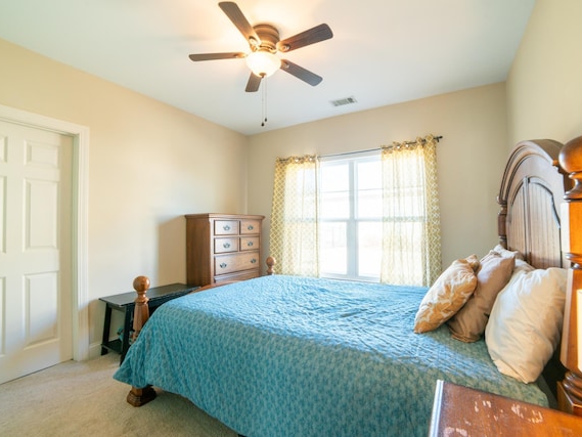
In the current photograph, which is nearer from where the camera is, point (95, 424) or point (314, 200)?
point (95, 424)

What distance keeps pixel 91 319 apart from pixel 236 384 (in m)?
2.07

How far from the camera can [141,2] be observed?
5.80 ft

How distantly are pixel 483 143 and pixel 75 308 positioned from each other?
4.41 meters

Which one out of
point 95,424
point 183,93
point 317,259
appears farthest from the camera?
point 317,259

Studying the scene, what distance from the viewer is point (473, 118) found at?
2.97 metres

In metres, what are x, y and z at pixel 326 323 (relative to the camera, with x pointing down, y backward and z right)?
(0.56, -1.45, 0.19)

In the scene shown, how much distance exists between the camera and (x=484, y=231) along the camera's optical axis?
2920 mm

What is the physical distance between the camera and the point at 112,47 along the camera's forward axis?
7.27ft

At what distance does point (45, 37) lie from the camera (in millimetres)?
2082

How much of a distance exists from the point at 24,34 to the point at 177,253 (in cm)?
239

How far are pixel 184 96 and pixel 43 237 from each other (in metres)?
2.00

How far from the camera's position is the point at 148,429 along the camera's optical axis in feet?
5.40

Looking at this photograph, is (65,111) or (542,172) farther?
(65,111)

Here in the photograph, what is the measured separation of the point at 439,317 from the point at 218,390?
3.86ft

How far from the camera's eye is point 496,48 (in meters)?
2.29

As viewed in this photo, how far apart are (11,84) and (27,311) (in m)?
1.89

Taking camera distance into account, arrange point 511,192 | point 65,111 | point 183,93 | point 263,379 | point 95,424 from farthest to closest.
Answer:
point 183,93, point 65,111, point 511,192, point 95,424, point 263,379

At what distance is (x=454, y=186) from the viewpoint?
3.07 meters

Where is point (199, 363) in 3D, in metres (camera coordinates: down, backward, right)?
(0.81, -1.50, -0.51)

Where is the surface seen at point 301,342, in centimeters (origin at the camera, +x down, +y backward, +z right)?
(58, -126, 5)

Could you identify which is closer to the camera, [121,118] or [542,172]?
[542,172]

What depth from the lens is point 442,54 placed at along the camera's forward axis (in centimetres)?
238
